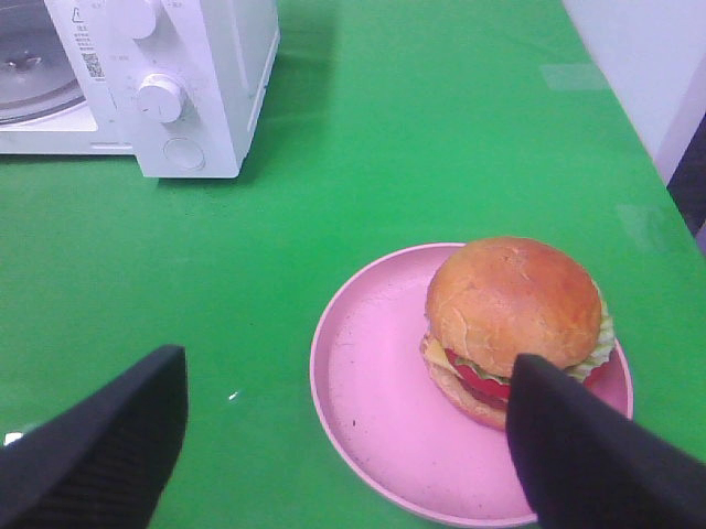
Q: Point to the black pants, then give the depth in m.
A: no black pants visible
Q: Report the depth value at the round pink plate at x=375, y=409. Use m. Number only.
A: 0.368
